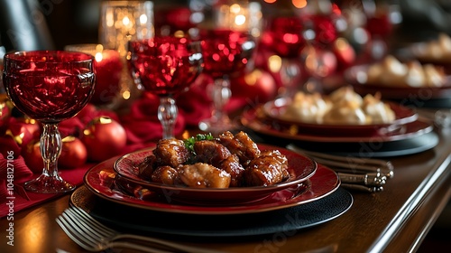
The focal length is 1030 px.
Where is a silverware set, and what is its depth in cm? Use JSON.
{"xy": [354, 170], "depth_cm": 129.6}
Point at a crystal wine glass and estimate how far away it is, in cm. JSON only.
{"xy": [165, 71], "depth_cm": 132.3}
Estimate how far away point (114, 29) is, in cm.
175.3
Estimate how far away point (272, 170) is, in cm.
109.0
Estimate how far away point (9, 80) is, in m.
1.157
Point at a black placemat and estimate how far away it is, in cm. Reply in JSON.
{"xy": [214, 221], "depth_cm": 106.0}
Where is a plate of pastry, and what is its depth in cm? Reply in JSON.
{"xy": [338, 113], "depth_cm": 148.5}
